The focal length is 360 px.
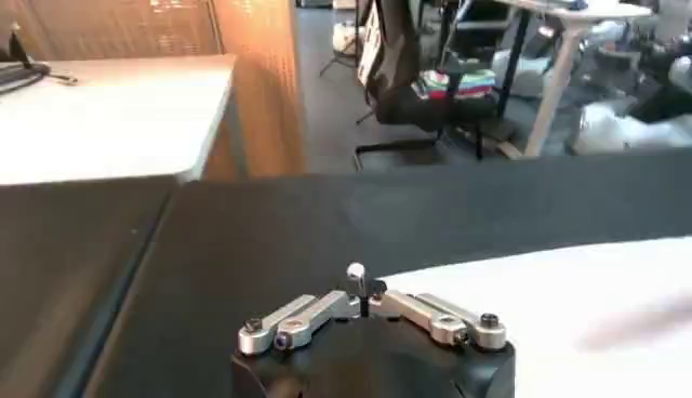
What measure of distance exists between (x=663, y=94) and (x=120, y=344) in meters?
2.498

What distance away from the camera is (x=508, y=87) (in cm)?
243.3

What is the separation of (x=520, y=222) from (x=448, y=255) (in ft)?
0.340

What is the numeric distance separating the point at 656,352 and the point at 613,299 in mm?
49

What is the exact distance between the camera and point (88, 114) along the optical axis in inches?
25.98

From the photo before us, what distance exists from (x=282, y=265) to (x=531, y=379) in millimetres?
231

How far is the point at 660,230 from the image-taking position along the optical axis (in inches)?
15.04

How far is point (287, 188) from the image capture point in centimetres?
45.7

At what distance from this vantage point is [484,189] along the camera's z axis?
1.459 ft

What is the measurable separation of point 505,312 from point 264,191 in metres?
0.302

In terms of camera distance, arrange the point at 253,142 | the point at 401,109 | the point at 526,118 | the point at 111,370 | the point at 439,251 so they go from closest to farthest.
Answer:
the point at 111,370 → the point at 439,251 → the point at 253,142 → the point at 401,109 → the point at 526,118

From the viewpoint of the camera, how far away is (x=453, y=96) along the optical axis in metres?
1.488

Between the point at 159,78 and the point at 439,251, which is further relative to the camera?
the point at 159,78

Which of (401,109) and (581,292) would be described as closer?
(581,292)

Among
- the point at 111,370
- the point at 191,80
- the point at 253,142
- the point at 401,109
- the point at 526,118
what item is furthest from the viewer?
the point at 526,118

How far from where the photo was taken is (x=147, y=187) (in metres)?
0.463

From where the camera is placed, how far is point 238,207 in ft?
1.412

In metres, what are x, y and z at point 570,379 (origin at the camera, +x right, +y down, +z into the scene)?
(0.159, 0.126, 0.248)

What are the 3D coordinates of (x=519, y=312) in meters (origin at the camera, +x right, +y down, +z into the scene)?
(0.151, 0.097, 0.304)

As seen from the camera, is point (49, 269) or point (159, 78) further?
point (159, 78)

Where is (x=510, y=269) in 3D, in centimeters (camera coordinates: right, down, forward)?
(16.1, 6.8, 34.3)

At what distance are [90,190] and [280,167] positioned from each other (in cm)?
74.2

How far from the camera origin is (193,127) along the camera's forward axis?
611mm
